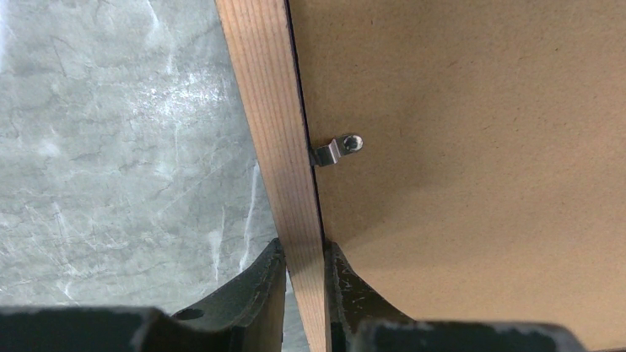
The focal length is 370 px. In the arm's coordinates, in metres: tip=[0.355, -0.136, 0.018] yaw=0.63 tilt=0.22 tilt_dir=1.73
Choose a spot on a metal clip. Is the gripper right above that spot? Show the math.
Metal clip: at (347, 143)
Spot straight below the gripper: (308, 247)
Gap right in the picture: about 0.014 m
Gap up in the picture: about 0.047 m
Picture right, in the arm's axes = (cos(yaw), sin(yaw)) = (cos(0.63), sin(0.63)) = (0.808, 0.589)
Picture up, in the arm's axes = (-sin(yaw), cos(yaw)) = (-0.589, 0.808)
Move = gap right * picture right + gap up * picture up = 0.014 * (0.808, 0.589) + 0.047 * (-0.589, 0.808) = (-0.016, 0.046) m
Goal = tip + move = (0.355, -0.136) + (-0.016, 0.046) = (0.339, -0.090) m
Length of the move = sqrt((-0.016)^2 + 0.046^2) = 0.049 m
Lined up (within 0.02 m)? 0.049 >= 0.02, so no
